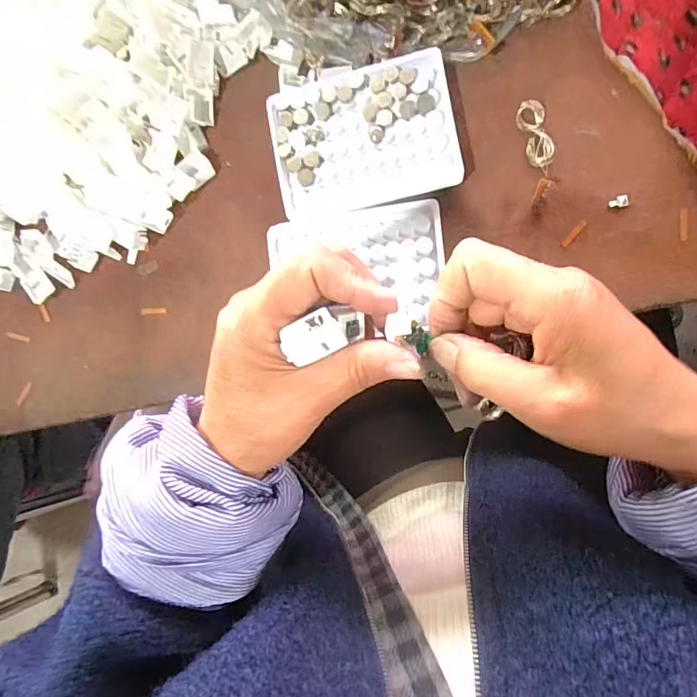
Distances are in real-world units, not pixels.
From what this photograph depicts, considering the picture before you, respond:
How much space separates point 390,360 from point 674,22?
322 mm

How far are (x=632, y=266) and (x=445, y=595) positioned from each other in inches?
10.09

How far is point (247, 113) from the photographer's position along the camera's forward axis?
0.391 m

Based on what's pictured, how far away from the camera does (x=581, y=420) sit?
0.169 m

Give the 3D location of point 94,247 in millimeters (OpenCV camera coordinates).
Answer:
(-197, -77, 396)

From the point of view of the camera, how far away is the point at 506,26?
0.339 metres

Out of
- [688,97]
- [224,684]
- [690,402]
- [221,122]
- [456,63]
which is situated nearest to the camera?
[690,402]

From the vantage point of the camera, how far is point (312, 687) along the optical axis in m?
0.198

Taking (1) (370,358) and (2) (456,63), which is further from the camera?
(2) (456,63)

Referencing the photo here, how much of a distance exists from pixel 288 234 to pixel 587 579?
30.2 centimetres

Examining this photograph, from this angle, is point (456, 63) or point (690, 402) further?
point (456, 63)

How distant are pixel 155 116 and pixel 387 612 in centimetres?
39.0

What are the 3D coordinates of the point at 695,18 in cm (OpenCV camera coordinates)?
(23.7, -22.1, 30.5)

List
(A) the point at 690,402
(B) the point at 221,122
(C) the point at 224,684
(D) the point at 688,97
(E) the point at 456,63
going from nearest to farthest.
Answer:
1. (A) the point at 690,402
2. (C) the point at 224,684
3. (D) the point at 688,97
4. (E) the point at 456,63
5. (B) the point at 221,122

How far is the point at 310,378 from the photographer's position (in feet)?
0.701

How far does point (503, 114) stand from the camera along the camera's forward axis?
1.110 ft

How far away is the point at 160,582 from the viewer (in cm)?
24.7

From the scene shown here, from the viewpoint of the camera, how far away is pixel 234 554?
0.245m

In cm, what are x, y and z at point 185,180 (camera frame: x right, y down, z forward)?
(-12.3, -12.7, 38.6)

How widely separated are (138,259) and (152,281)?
2.2 centimetres

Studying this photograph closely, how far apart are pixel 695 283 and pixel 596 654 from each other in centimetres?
25.1

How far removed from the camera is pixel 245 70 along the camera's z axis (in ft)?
1.281

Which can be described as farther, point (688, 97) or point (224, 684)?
point (688, 97)
